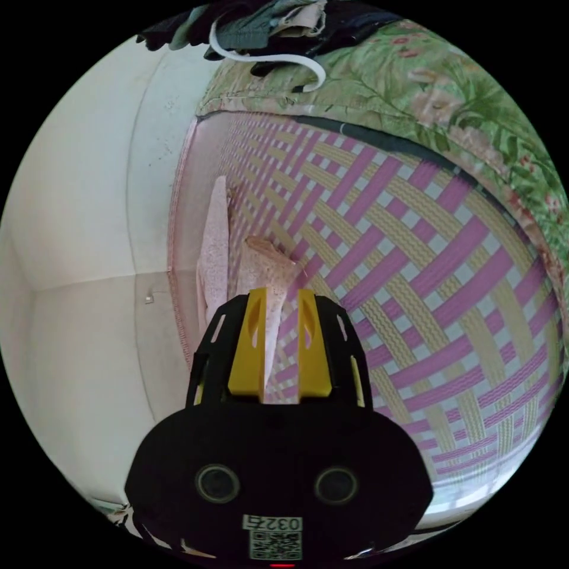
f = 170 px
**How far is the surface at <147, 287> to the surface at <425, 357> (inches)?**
94.4 inches

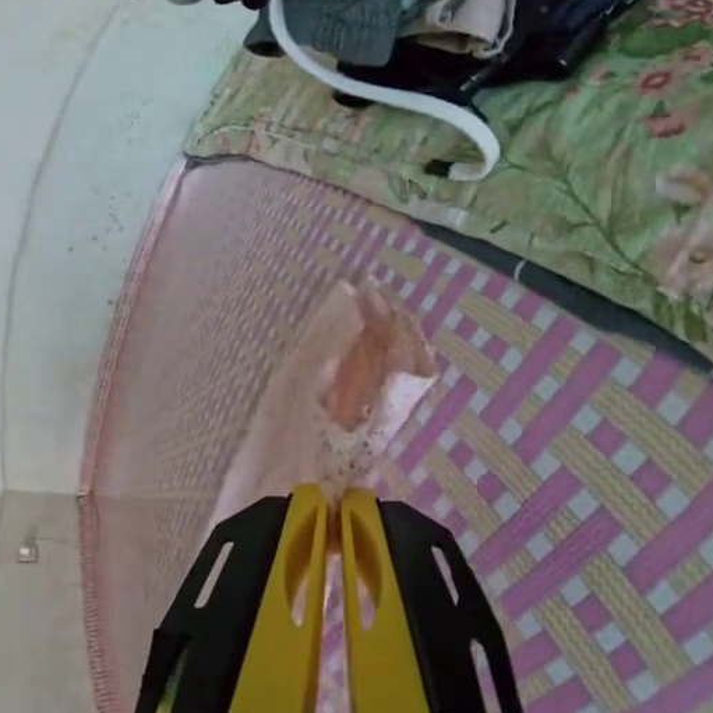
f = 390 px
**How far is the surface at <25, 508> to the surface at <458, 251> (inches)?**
93.2 inches

